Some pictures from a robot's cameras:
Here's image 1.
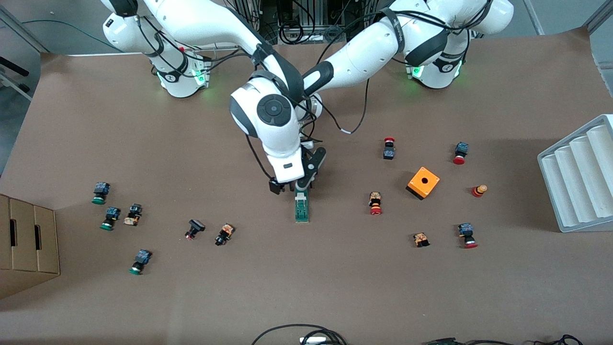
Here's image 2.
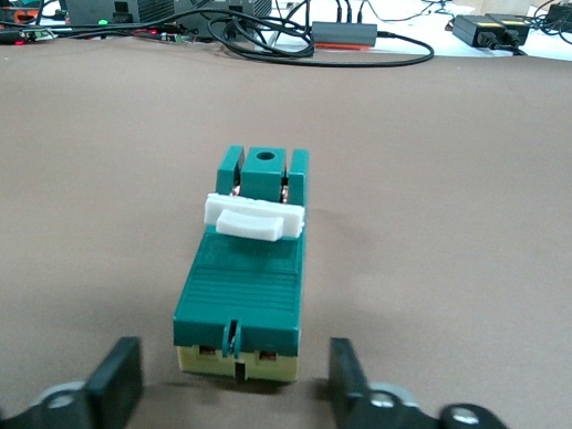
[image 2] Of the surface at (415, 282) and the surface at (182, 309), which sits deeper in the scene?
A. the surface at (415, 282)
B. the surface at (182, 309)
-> A
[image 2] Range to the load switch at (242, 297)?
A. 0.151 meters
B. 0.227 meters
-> A
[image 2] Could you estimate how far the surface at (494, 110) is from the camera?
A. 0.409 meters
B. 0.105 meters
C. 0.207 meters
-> A
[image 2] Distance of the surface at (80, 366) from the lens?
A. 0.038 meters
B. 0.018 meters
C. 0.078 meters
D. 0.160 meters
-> D
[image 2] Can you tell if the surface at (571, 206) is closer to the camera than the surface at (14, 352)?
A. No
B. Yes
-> A
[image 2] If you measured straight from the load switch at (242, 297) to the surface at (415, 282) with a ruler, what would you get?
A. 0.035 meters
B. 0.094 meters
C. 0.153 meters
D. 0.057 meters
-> B
